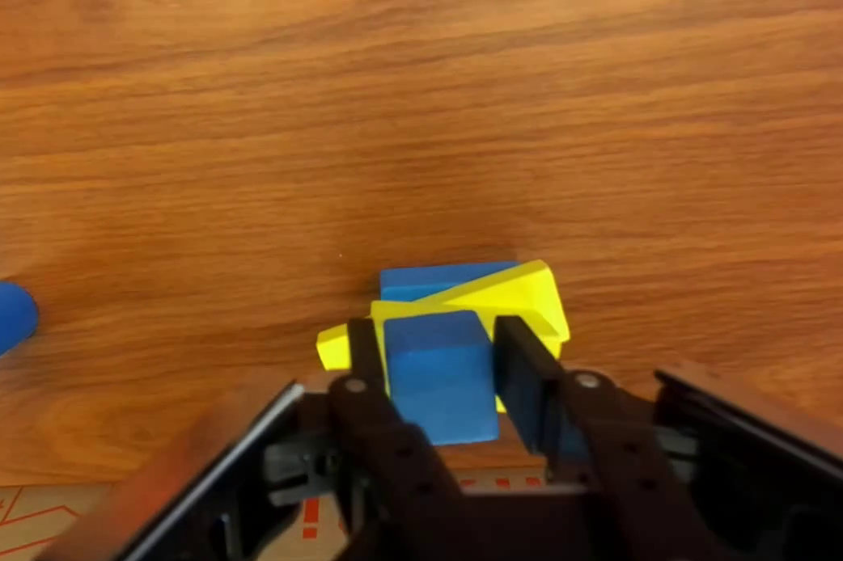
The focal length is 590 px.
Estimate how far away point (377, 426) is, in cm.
10.6
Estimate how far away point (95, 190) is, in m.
0.266
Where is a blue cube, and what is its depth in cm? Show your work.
Pixel: (437, 344)
Opposite edges: (434, 313), (449, 444)
Apparent size = √((449 − 434)² + (444 − 313)²) = 132 px
Real size ≈ 4.1 cm
Distance from the camera = focal length × real size ÷ apparent size = 590 × 4.1 ÷ 132 = 18.3 cm
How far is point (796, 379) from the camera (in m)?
0.272
